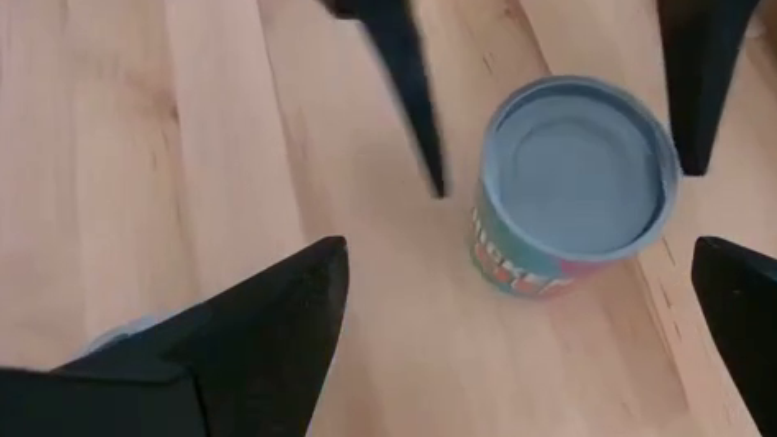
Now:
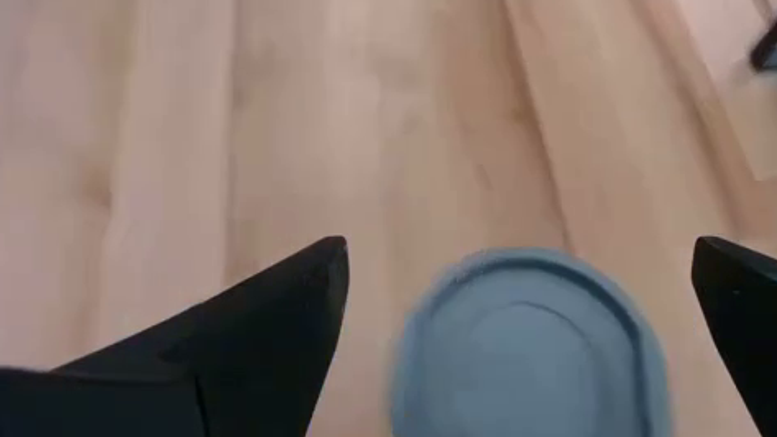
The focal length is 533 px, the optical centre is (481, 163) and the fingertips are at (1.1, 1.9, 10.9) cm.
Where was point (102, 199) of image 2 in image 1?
[170, 112]
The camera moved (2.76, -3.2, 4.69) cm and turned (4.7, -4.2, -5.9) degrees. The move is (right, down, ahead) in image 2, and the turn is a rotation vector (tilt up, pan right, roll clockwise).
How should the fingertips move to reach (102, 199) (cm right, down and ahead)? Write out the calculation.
Same point in image 1: (170, 112)
Lens distortion: small
Without the rotation = (170, 112) rotated by (-4.7, 4.2, 5.9) degrees = (226, 129)
Parallax in x = 226 - 102 = 124 px
Pixels from centre = 226 - 481 = -255 px
Depth = (focal length × move right - pixels from centre × move ahead) / parallax = (533 × 2.76 - (-255) × 4.69) / 124 = (1471.08 - (-1195.95)) / 124 = 2667.03 / 124 = 21.5 cm
Right of the camera = (x - centre x) × depth / focal length = (102 - 481) × 21.5 / 533 = -15.3 cm
Down from the camera = (y - centre y) × depth / focal length = (199 - 163) × 21.5 / 533 = 1.5 cm
Offset = (right, down, depth) - fingertips = (-15.3, 1.5, 21.5) - (1.1, 1.9, 10.9) = (-16.4, -0.4, 10.6) cm
Between the fingers? no
